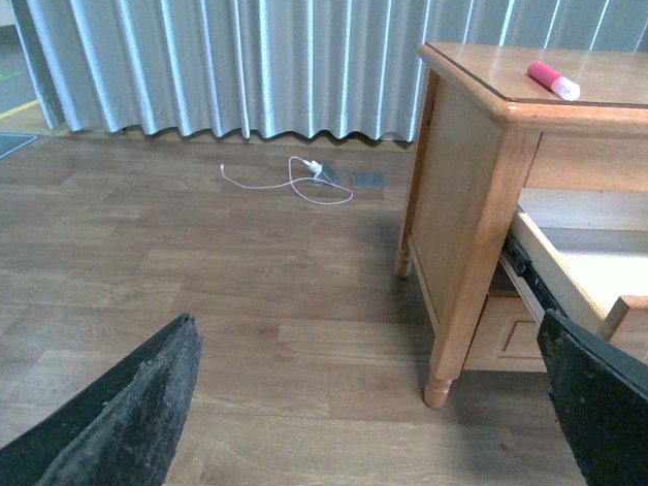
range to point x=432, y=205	0.719 metres.
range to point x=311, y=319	0.869 metres.
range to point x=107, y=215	1.194 metres.
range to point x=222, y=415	0.668 metres.
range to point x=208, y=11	1.445 metres.
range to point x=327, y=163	1.578 metres.
